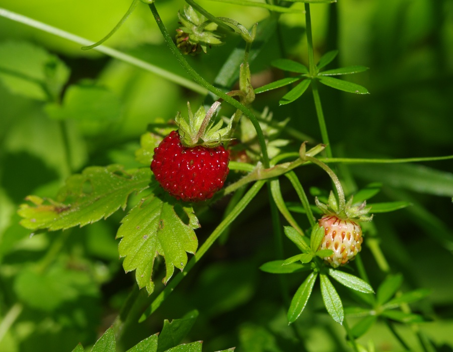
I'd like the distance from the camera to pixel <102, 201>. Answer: Around 5.7 in
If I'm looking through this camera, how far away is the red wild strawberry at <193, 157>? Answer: Around 5.2 in
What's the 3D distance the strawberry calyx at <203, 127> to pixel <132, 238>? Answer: Around 0.9 in
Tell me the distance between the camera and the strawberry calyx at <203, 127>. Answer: Around 5.1 in
